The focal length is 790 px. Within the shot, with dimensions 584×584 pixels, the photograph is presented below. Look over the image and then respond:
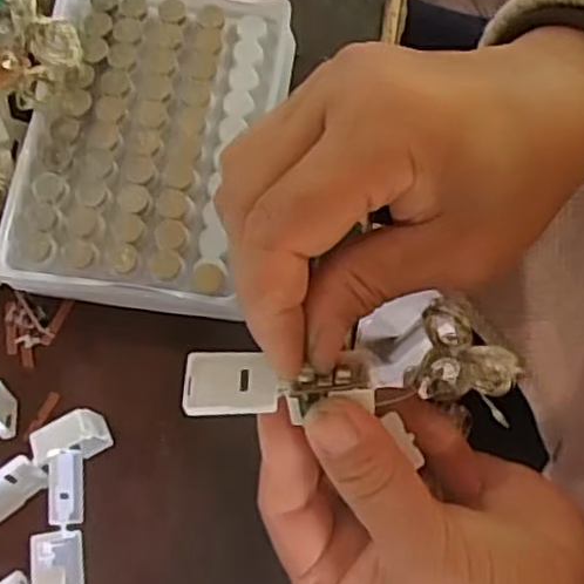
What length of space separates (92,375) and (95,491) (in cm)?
4.5

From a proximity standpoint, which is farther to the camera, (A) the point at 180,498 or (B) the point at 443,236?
(A) the point at 180,498

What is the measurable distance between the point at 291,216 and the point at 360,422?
0.062m

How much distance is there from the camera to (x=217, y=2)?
12.57 inches

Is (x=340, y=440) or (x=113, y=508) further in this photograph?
(x=113, y=508)

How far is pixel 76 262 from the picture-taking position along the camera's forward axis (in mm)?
294

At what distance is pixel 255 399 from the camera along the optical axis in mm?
226

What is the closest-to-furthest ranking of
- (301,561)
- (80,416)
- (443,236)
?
1. (443,236)
2. (301,561)
3. (80,416)

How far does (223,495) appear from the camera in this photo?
1.014ft

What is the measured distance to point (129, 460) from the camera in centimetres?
30.5

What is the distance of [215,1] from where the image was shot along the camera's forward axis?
31.9 centimetres

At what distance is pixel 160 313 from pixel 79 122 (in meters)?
0.080

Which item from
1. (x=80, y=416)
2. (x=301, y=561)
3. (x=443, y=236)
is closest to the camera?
(x=443, y=236)

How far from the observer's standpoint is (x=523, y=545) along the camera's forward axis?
0.227 m

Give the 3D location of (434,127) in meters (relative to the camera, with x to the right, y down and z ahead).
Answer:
(0.035, -0.041, 0.196)

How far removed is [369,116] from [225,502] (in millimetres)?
176

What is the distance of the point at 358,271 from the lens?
0.725ft

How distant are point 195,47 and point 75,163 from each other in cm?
6.7

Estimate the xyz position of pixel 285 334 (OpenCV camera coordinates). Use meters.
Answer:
(-0.002, 0.012, 0.211)

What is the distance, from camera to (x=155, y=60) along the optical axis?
31.4cm

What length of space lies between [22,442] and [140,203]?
10.0cm

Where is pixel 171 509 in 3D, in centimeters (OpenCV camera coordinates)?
(-4.7, 8.5, 30.4)

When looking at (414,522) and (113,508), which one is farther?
(113,508)
